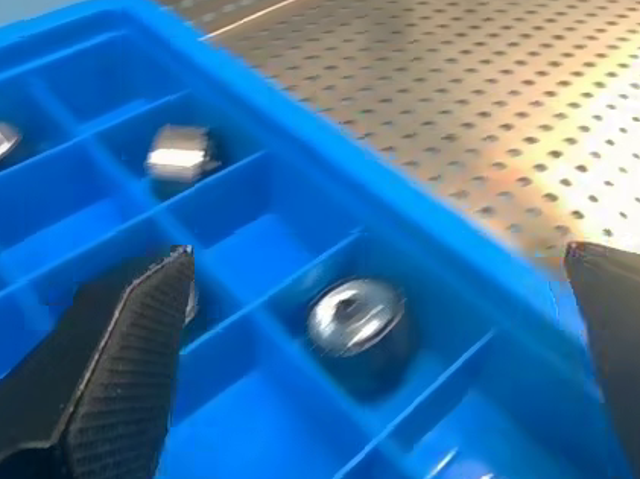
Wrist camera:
Let me know how far beyond the spot at x=169, y=374 the roller at x=353, y=317 sits along the viewing direction. A rough figure will do. Reply in plain English. -> It's 4 in deeper.
Let me know how far beyond the spot at x=22, y=385 the spot at x=309, y=107 sits along the viewing direction. A rough figure will do. Reply in plain English. -> It's 10 in deeper.
Say which is more distant from the camera: the spot at x=320, y=146 or the spot at x=549, y=256. Reply in plain English. -> It's the spot at x=549, y=256.
Find the depth of the spot at x=60, y=245. A rough figure will do. Reply in plain English. -> That's 10 in.
At what distance from the camera does the spot at x=137, y=20 appear? A rough figure will do. Reply in plain English. -> Somewhere near 11 in.
